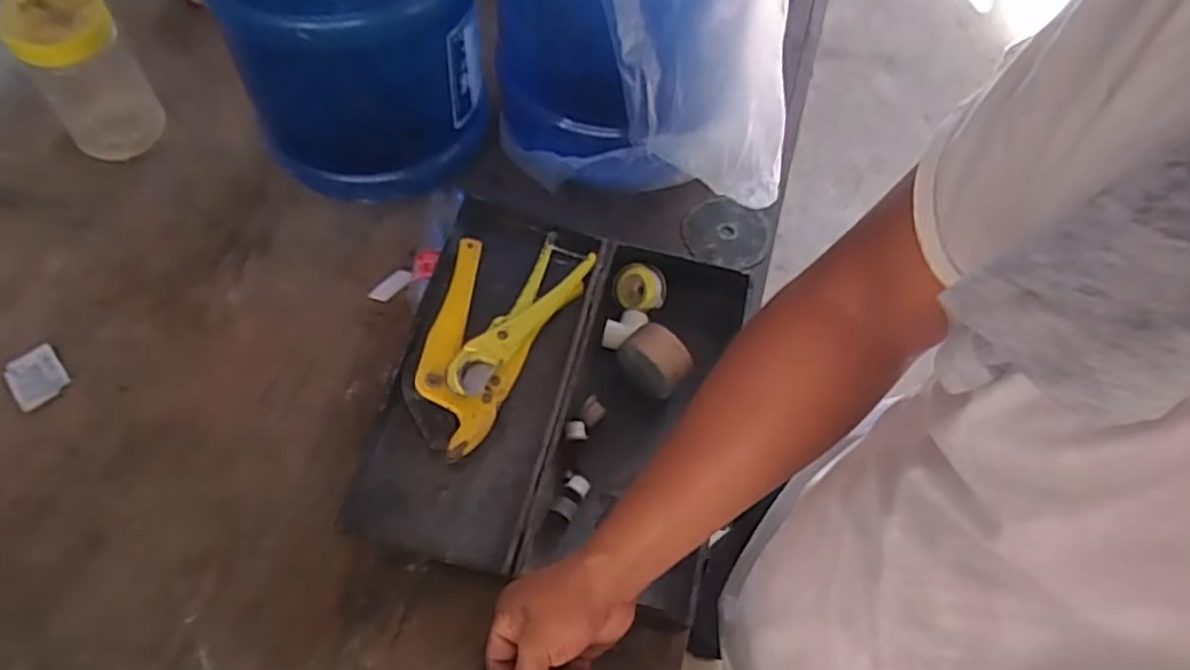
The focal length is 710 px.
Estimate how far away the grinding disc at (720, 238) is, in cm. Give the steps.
Endpoints: (680, 231), (770, 231)
True size ≈ 10.1 cm
Size in the image = 770 - 680 = 90 px
Distance = focal length · true size / size in the image = 710 · 10.1 / 90 = 79.7 cm
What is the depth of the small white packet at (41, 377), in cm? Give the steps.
Endpoints: (10, 393), (62, 363)
True size ≈ 6.0 cm
Size in the image = √((62 - 10)² + (393 - 363)²) = 60 px
Distance = focal length · true size / size in the image = 710 · 6.0 / 60 = 71.0 cm
